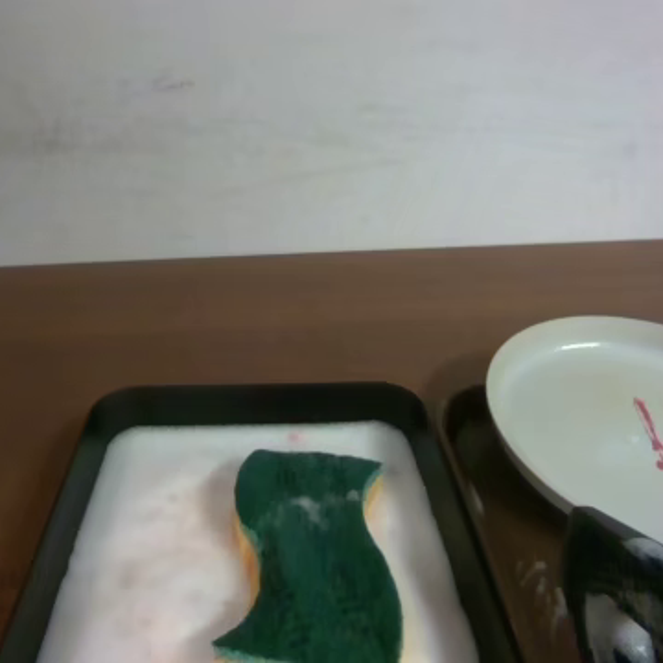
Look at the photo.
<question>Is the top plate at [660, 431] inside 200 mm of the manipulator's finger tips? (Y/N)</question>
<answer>N</answer>
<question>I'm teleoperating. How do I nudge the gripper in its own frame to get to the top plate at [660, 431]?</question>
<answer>right: 233 mm, down: 137 mm and forward: 222 mm</answer>
